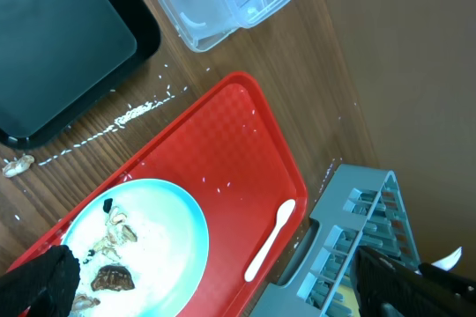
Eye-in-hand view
<question>left or right to line up w/ the black tray at (x=135, y=13)? Answer in a sentence.</question>
<answer>Measured against the claw, the black tray at (x=135, y=13) lies left.</answer>
<question>How far across, left or right, is the large light blue plate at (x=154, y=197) from the jaws? Answer in a sentence.</question>
<answer>The arm's lateral step to align the jaws with the large light blue plate is 71 mm to the left.</answer>
<question>Side offset from my fingertips to the red tray at (x=219, y=153)? Answer in a sentence.</question>
<answer>The off-center distance of the red tray at (x=219, y=153) from the gripper centerline is 7 mm to the right.</answer>
<question>Report the black tray at (x=135, y=13)'s offset above or below the gripper's aim line in the end effector's frame. Answer in a sentence.</question>
<answer>In the wrist camera image, the vertical offset of the black tray at (x=135, y=13) from the gripper's pointing line is 78 mm up.</answer>
<question>How far ahead, along the approach direction, is the black tray at (x=135, y=13) from the gripper fingers? Answer in a sentence.</question>
<answer>The forward offset of the black tray at (x=135, y=13) from the gripper's fingertips along the gripper's axis is 266 mm.</answer>
